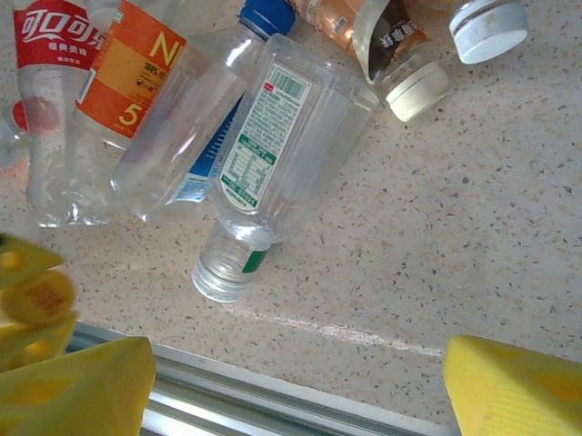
Could you work out the distance between point 27,291 and the metal rail at 273,404? Answer in mm. Digits only.
181
Could you work out the distance between point 120,46 and the green-and-white label at 273,154? Answer in mm. Digits only.
129
Could you work out the distance between point 31,183 and point 568,53? Answer in mm. Digits only.
356
Could you work out the distance between point 548,326 and point 358,21? Answer in mm. Digits only.
195
